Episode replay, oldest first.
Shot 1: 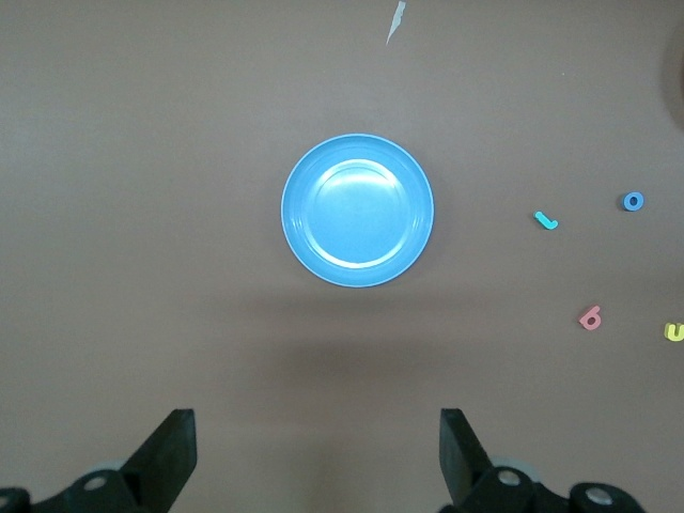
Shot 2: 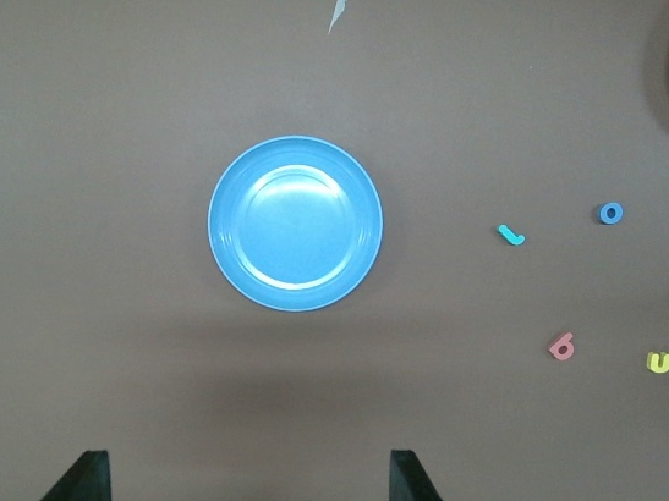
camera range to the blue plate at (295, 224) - 55.3 cm
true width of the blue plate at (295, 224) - 19.8 cm
